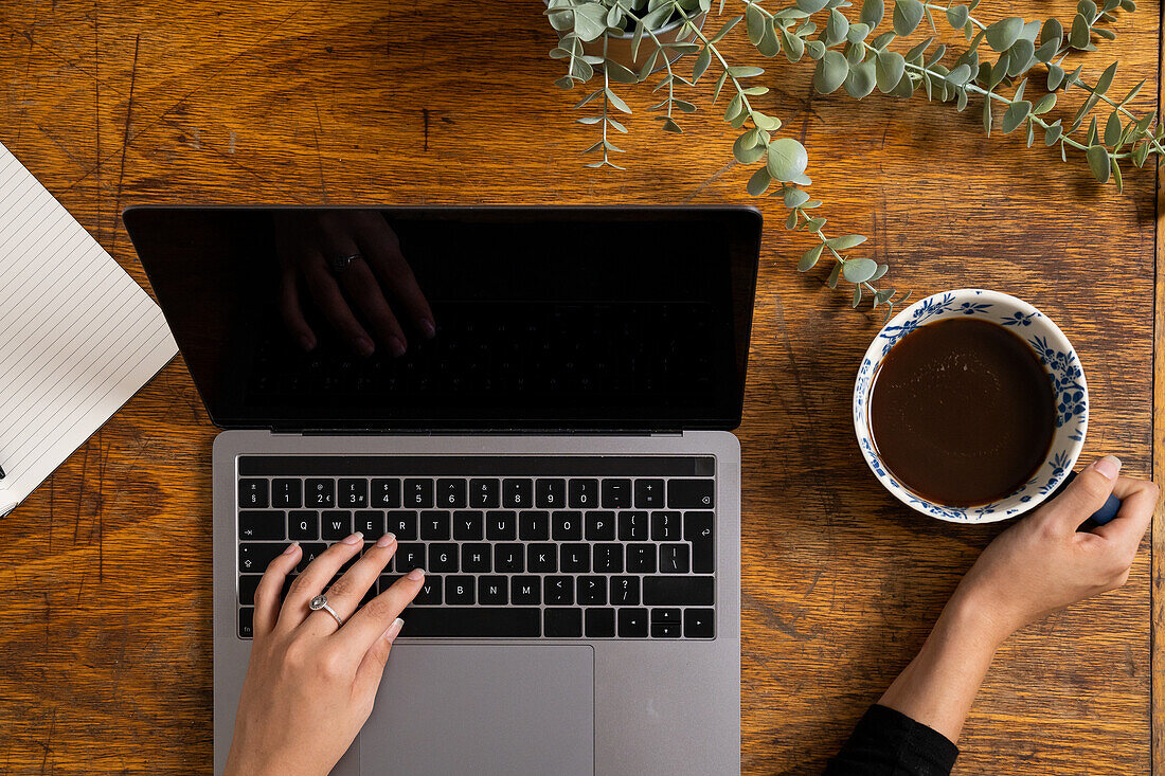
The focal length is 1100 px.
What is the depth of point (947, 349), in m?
0.600
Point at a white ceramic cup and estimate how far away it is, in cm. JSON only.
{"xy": [1052, 363], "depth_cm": 58.7}
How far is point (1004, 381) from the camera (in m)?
0.598
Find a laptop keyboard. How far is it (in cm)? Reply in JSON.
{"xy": [502, 540], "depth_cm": 62.2}
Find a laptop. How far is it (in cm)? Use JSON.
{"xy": [484, 459], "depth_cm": 62.5}
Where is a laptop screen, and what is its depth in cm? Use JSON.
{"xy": [461, 314], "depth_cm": 57.4}
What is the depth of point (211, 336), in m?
0.584
